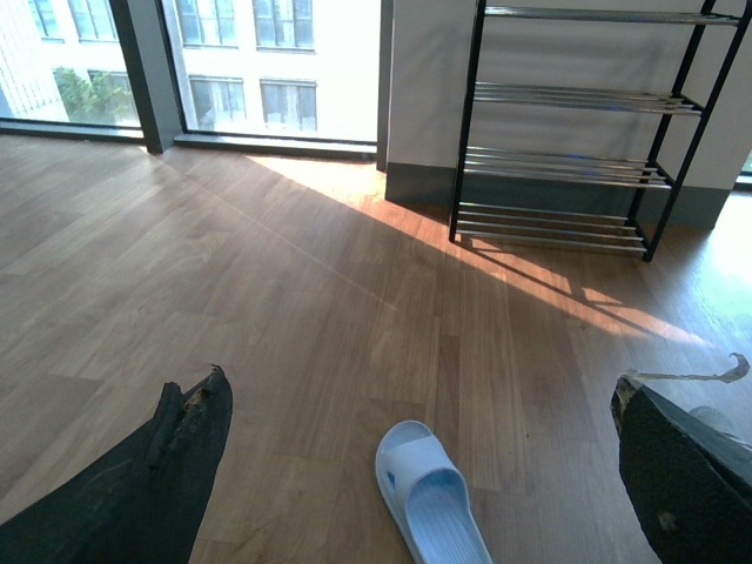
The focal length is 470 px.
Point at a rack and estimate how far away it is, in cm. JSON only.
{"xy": [482, 220], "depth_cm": 127.6}
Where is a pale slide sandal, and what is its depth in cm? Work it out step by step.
Pixel: (424, 490)
Edges: (393, 518), (464, 484)
Size in pixels = √((464 - 393)² + (518 - 484)²) = 79 px
Actual size ≈ 10.1 cm
Depth = focal length × actual size / size in pixels = 470 × 10.1 / 79 = 60.1 cm
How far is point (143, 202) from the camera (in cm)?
134.6
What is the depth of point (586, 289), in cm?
100.9
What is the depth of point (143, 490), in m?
0.068
